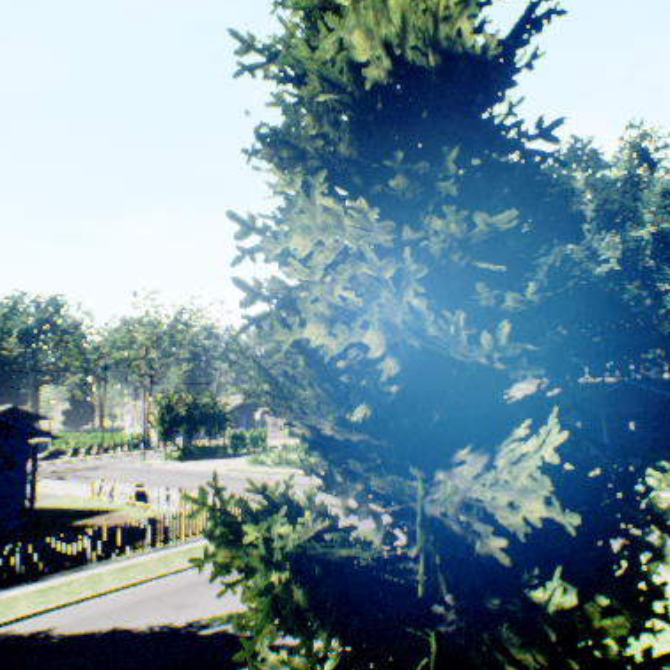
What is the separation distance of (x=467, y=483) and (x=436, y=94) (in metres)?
5.51

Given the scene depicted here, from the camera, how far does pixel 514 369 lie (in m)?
7.44

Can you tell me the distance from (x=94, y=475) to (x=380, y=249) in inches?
1869

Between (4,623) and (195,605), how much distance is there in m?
5.12

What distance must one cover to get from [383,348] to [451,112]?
159 inches

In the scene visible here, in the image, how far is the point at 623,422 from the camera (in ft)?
158

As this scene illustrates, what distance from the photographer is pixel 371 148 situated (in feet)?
28.0

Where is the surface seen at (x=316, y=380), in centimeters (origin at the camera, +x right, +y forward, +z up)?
(-28, 839, -62)

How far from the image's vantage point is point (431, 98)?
27.5 feet

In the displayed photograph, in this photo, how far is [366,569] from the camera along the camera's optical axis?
7.63 metres

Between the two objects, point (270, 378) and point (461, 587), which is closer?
point (461, 587)

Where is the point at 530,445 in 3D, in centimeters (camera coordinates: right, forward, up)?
(217, 652, -119)

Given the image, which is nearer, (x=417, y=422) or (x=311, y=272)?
(x=311, y=272)

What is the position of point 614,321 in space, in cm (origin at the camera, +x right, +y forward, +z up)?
(1676, 3457, 98)

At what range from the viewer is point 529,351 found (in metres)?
8.23

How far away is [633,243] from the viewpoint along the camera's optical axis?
3412 centimetres

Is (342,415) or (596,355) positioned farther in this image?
(596,355)

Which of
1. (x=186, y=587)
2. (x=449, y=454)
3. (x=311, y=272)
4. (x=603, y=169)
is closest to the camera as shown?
(x=311, y=272)

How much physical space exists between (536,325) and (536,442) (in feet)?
7.36

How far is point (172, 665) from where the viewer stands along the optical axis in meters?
13.3

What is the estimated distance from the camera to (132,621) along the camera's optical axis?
16.1 metres

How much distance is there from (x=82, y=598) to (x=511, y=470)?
15925mm

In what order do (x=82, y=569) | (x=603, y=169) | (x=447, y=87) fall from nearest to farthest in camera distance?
(x=447, y=87), (x=82, y=569), (x=603, y=169)
